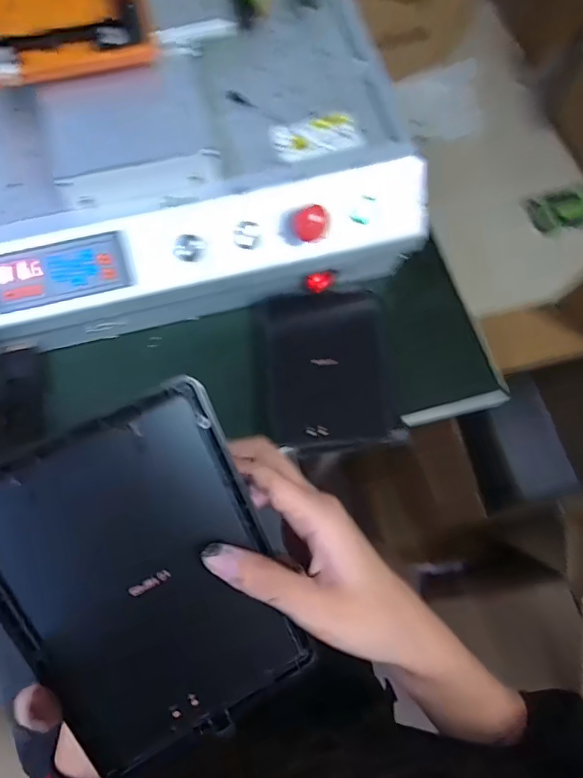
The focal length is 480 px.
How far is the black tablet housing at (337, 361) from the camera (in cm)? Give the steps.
Opposite edges: (328, 291), (328, 451)
Physical size ≈ 14.9 cm
Apparent size = 451 − 291 = 160 px
Distance = focal length × physical size ÷ apparent size = 480 × 14.9 ÷ 160 = 44.7 cm
